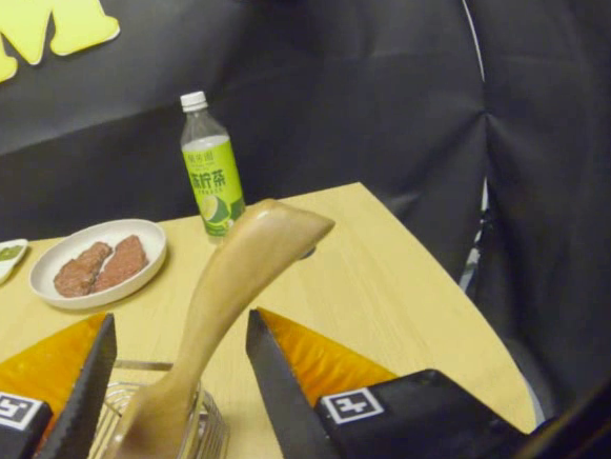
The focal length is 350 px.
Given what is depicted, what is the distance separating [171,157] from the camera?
57.4 centimetres

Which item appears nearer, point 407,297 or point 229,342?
point 229,342

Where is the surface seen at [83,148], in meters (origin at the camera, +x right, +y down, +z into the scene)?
(-0.408, -0.168, 0.510)

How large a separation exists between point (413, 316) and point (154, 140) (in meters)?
0.53

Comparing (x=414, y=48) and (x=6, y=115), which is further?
(x=414, y=48)

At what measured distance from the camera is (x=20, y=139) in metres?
0.46

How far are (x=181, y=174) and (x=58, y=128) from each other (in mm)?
267

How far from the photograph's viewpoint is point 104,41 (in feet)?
1.42

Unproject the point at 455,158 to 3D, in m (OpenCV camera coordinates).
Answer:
(0.382, -0.167, 0.744)

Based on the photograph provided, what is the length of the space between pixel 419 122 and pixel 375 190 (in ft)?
0.63

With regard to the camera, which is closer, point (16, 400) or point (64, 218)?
point (16, 400)

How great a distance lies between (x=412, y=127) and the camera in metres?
0.68

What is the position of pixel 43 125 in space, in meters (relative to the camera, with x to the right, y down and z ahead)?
(-0.484, -0.220, 0.464)

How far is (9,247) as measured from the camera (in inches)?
16.91

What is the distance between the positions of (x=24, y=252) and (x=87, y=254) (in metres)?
0.18

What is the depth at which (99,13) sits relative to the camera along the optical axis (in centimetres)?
40.3

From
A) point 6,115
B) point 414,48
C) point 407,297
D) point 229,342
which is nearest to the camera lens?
point 229,342

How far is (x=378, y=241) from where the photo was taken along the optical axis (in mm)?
411

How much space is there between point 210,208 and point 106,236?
0.20 meters

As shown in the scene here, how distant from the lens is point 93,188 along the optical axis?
0.56 m

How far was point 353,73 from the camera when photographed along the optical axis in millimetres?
591

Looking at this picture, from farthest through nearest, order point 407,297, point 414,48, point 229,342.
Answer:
point 414,48
point 407,297
point 229,342

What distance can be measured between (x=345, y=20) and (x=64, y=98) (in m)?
0.58
